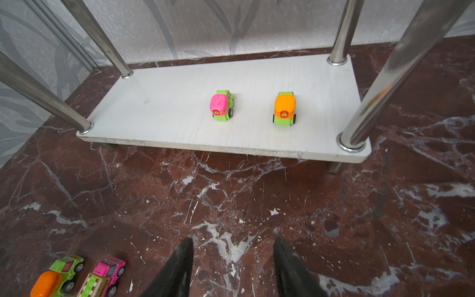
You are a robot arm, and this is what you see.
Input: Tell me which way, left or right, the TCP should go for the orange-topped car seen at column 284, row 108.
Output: Right
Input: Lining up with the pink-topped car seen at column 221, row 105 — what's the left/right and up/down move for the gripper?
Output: Left 1.1 cm, up 3.2 cm
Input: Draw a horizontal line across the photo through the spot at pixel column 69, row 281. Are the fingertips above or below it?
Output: Above
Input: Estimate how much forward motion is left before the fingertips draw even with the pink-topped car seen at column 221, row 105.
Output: Approximately 18.2 cm
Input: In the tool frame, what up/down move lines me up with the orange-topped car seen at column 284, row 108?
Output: Up 3.6 cm
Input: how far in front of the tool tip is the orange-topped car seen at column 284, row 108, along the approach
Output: Approximately 14.8 cm
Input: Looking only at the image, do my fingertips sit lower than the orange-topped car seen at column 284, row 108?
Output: Yes
